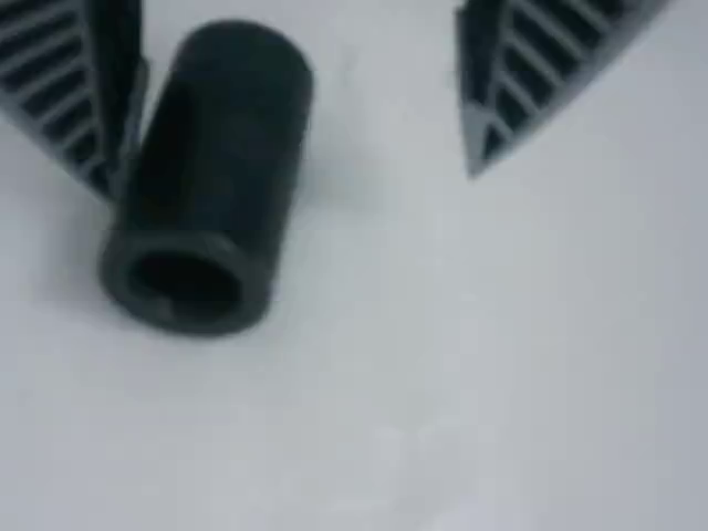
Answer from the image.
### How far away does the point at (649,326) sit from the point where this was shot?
140 mm

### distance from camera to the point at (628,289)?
140 mm

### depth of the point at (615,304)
140 mm

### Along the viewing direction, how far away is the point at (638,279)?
139 mm

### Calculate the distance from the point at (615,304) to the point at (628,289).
6 mm

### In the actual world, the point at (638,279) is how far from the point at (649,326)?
14 mm

